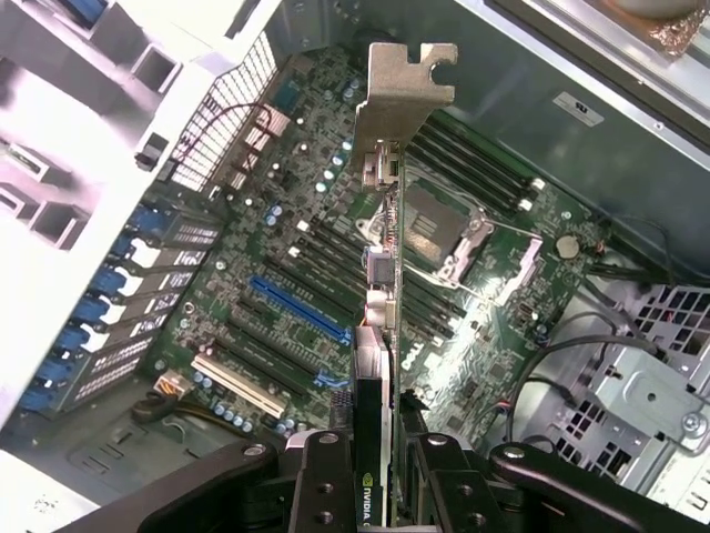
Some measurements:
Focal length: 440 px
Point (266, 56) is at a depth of 298 millimeters.
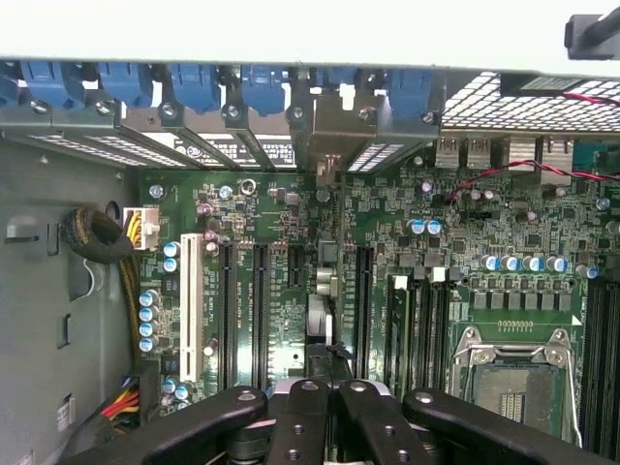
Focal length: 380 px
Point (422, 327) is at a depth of 232 millimeters.
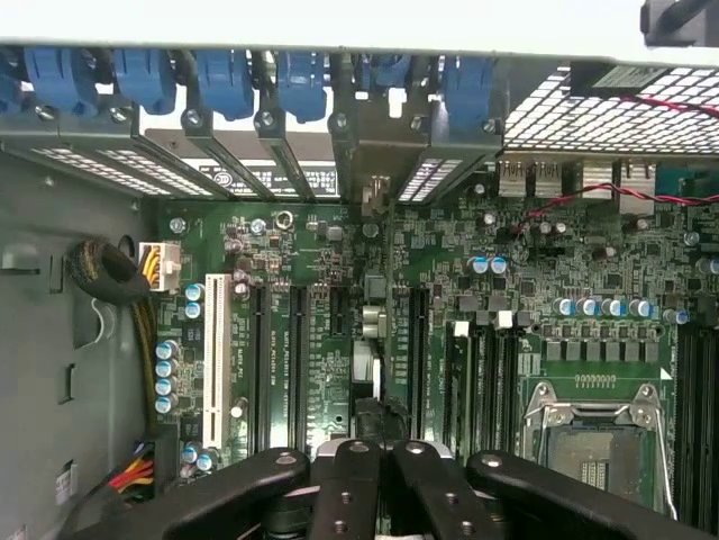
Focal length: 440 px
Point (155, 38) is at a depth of 79 millimeters.
